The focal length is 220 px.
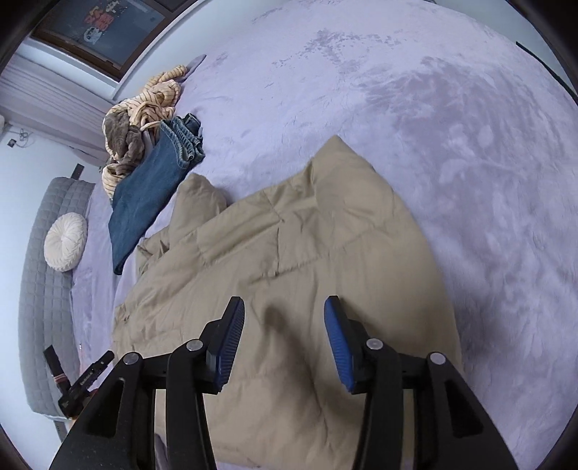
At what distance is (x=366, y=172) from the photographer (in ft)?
0.515

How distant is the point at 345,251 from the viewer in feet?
0.503

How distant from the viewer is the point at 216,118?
42.0cm

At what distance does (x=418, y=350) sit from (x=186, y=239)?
0.229m

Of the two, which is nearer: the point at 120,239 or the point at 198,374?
the point at 198,374

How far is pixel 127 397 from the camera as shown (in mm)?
44

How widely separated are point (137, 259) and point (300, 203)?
312 millimetres

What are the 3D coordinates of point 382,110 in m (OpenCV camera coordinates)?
(0.114, -0.157, 0.202)

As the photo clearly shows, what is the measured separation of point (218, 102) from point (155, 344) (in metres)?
0.520

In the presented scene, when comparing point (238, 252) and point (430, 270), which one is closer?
point (430, 270)

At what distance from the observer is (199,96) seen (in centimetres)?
54.4

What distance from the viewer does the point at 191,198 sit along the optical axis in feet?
0.769

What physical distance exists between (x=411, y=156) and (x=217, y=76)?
670 millimetres

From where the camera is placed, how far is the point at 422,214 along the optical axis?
0.160 metres

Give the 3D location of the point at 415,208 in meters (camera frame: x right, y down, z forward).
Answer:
(0.114, -0.034, 0.164)

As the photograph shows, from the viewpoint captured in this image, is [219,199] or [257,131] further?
[257,131]

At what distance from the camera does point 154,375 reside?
6.2 centimetres

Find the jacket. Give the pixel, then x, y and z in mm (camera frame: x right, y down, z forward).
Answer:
[289, 246], at (5, -1, 176)
